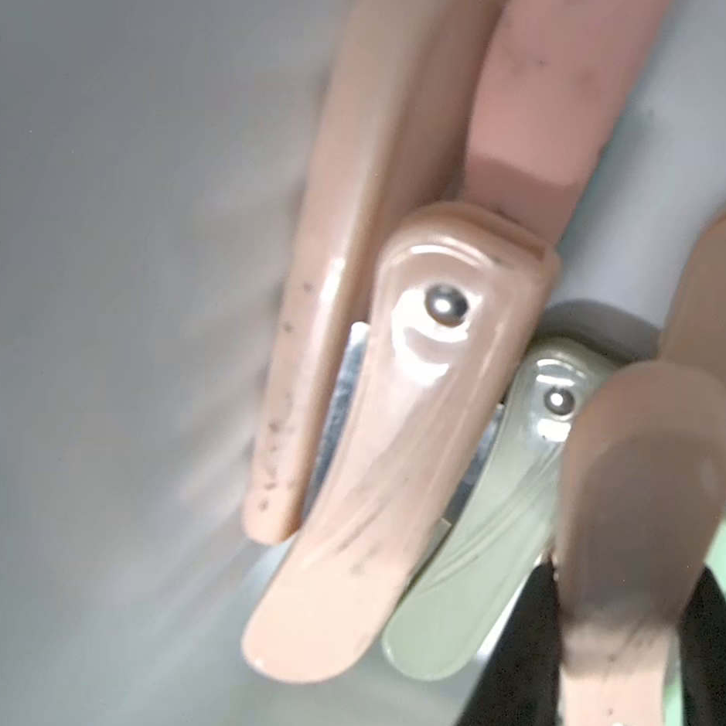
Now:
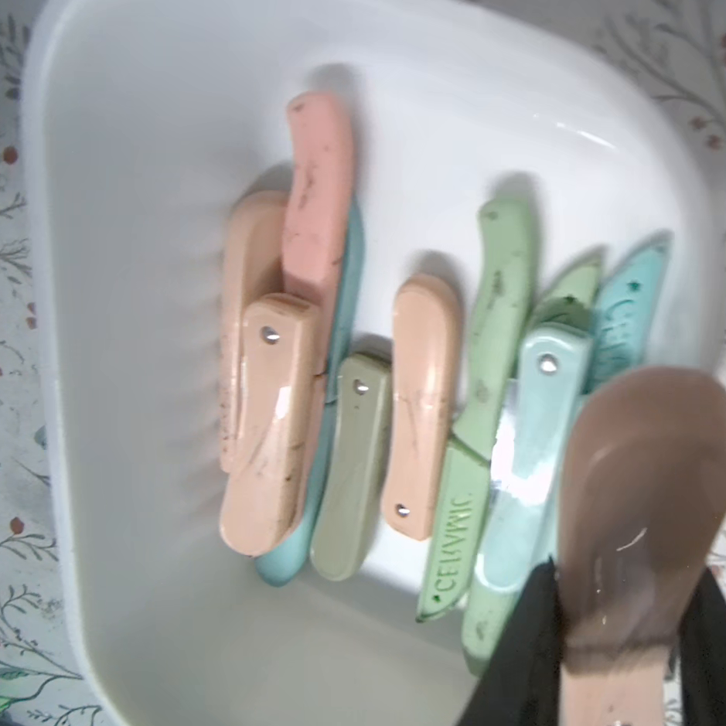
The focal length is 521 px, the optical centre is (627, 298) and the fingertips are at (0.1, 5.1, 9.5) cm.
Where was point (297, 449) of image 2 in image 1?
[438, 522]
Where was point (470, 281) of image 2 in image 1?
out of view
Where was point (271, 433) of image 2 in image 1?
[400, 498]
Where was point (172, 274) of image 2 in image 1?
[221, 128]
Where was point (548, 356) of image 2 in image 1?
out of view
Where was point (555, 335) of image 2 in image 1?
out of view
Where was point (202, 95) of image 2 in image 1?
out of view
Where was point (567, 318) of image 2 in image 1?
out of view
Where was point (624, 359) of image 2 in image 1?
out of view
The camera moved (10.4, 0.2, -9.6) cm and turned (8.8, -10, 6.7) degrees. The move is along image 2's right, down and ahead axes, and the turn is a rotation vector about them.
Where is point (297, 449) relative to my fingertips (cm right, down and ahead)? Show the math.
In image 1: (438, 522)
Lens distortion: small
With the camera's turn undone = (438, 522) rotated by (-8.8, 10, -6.7) degrees = (557, 628)
Shift in x = 557 - 297 = 260 px
Pixels from centre = 557 - 627 = -70 px
Depth = (focal length * move right - pixels from centre * move ahead) / shift = (521 * 10.4 - (-70) * (-9.6)) / 260 = (5418.4 - 672) / 260 = 4746.4 / 260 = 18.3 cm
Right of the camera ≈ -11.6 cm
Down from the camera ≈ 4.9 cm
From the fingertips = (right, down, depth) - fingertips = (-11.6, 4.9, 18.3) - (0.1, 5.1, 9.5) = (-11.7, -0.2, 8.8) cm
Between the fingers? no
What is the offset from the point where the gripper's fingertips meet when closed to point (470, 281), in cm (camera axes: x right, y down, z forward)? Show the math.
In image 1: out of view, so can't triangulate
Depth by eye ≈ 17.9 cm
Right of the camera = (x - centre x) * depth / focal length = (470 - 627) * 17.9 / 521 = -5.4 cm
Down from the camera = (y - centre y) * depth / focal length = (281 - 298) * 17.9 / 521 = -0.6 cm
From the fingertips = (right, down, depth) - fingertips = (-5.4, -0.6, 17.9) - (0.1, 5.1, 9.5) = (-5.5, -5.7, 8.4) cm
Between the fingers? no
